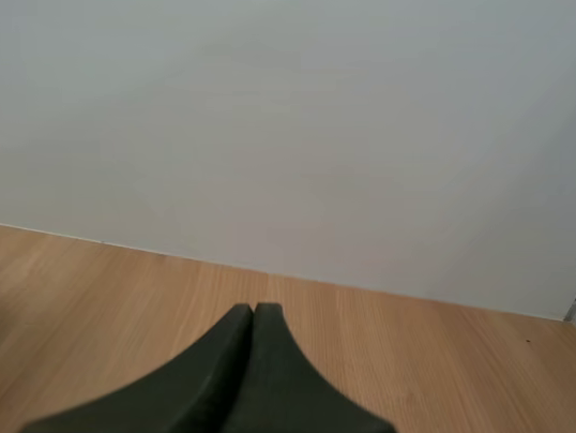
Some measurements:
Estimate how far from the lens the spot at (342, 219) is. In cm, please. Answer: 48.7 centimeters, roughly.
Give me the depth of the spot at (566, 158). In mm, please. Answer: Around 450 millimeters.
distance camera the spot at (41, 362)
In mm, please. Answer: 337 millimeters.
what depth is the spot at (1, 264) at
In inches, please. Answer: The camera is 17.2 inches from the spot at (1, 264).
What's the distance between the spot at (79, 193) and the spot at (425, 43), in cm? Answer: 40.8 centimeters
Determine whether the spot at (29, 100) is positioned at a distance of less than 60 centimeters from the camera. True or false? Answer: True
